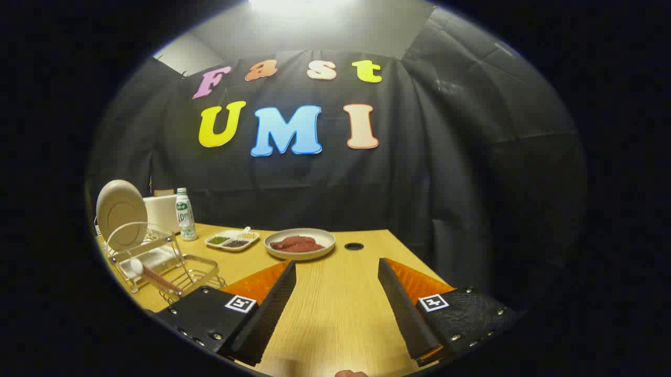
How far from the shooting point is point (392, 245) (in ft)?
1.494

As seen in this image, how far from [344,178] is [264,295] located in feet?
2.431

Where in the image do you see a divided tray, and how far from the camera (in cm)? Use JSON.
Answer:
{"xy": [232, 240], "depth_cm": 42.9}

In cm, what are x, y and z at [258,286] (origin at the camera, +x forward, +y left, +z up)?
(9.0, 5.6, -7.1)

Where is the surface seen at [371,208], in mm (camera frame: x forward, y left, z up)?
(814, -148, -71)

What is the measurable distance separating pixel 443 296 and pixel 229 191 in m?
0.904

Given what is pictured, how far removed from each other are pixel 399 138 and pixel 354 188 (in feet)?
1.262

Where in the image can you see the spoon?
(152, 275)

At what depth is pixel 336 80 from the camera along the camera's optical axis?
78.7cm

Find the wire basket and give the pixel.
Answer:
(194, 275)

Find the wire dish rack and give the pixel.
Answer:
[141, 256]

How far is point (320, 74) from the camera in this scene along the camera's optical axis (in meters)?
0.771

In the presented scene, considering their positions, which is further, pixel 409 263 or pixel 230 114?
pixel 230 114

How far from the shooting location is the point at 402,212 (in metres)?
0.809

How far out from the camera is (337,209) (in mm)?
802

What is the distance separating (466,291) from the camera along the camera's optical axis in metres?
0.063

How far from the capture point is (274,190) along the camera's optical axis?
763mm

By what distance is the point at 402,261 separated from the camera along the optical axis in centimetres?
34.1

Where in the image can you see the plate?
(121, 213)

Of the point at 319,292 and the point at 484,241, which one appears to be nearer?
the point at 319,292

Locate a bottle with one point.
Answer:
(184, 213)

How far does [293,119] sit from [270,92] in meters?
0.273

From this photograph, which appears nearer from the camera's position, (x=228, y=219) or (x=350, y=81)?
(x=228, y=219)
